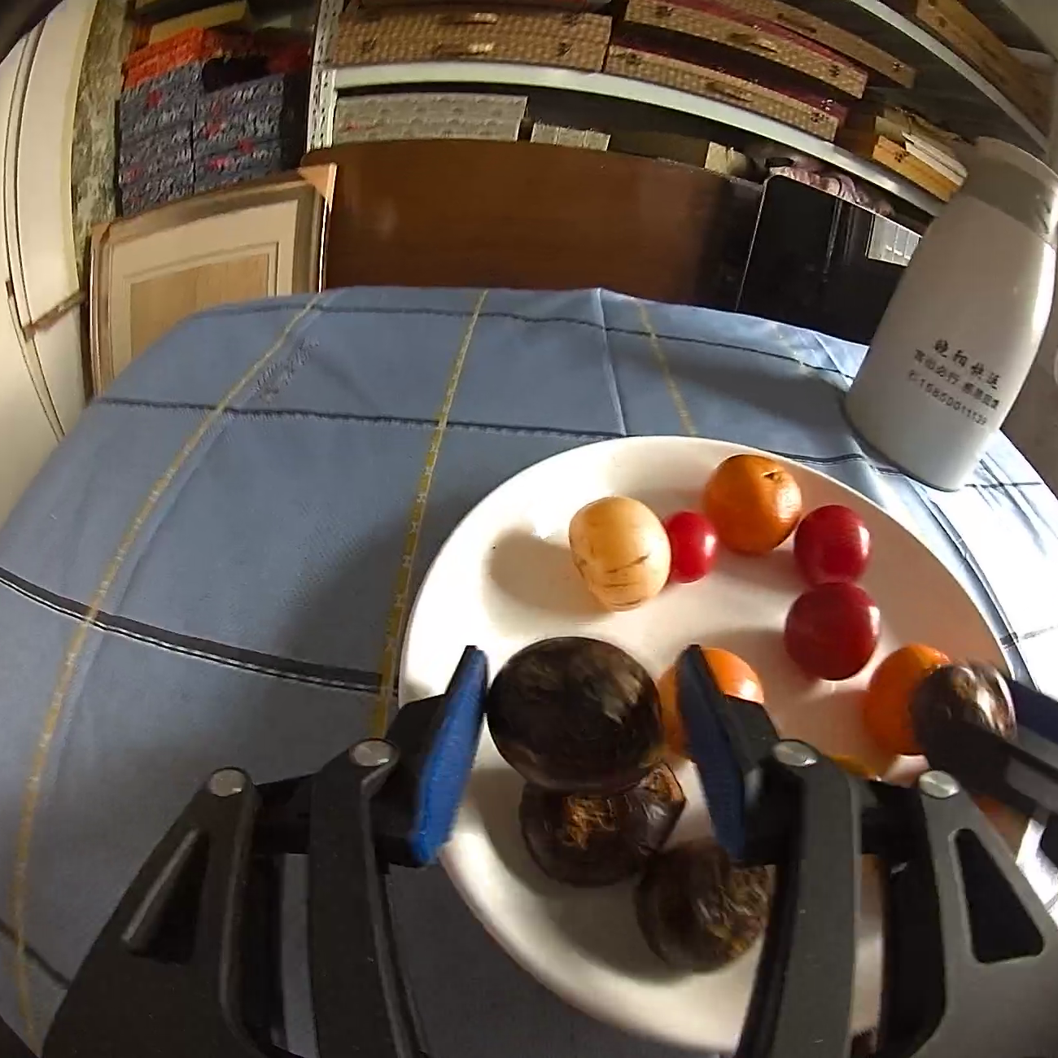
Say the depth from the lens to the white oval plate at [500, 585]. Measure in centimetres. About 18.2 cm from the camera.
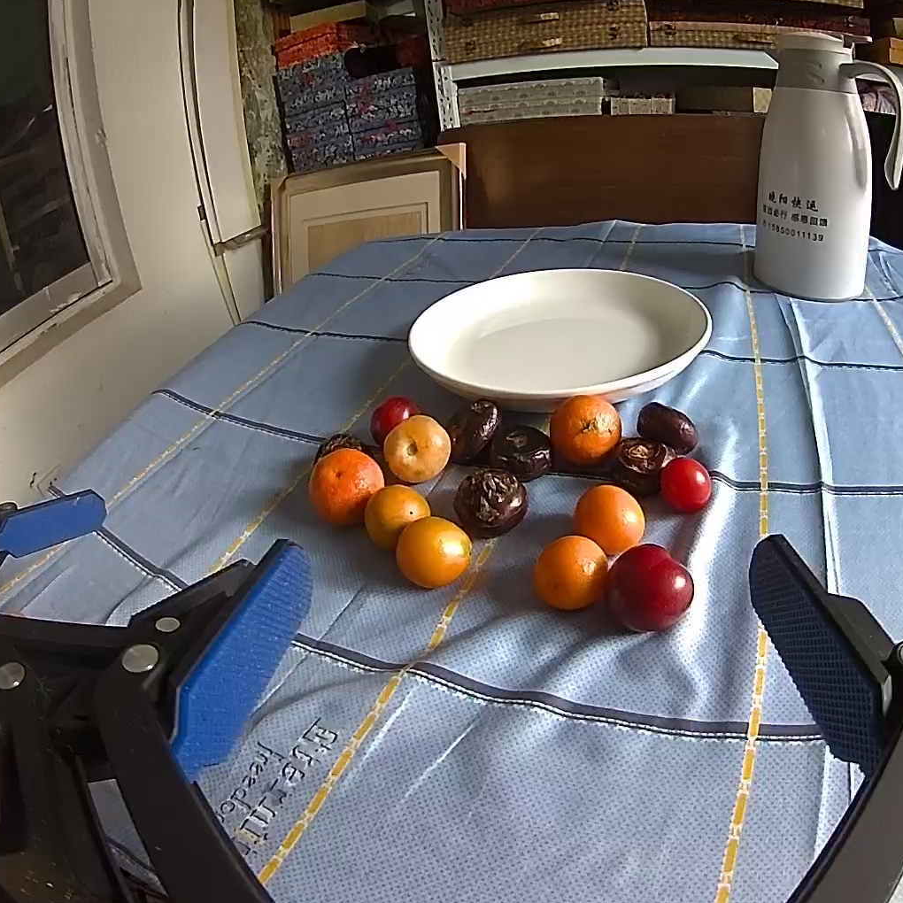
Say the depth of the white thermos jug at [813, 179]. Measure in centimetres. About 49.1 cm from the camera.
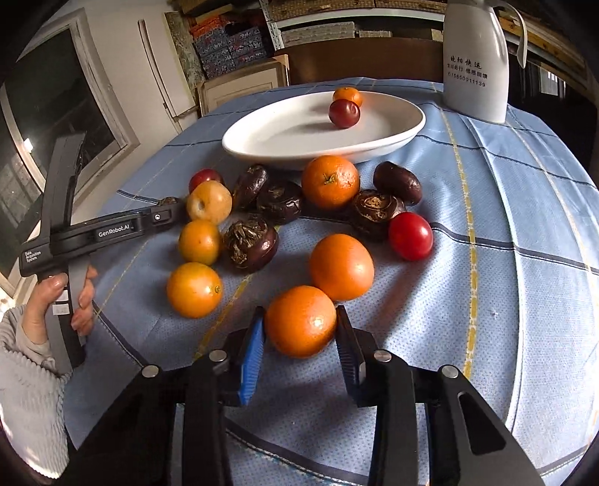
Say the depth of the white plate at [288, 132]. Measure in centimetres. About 30.1 cm from the camera.
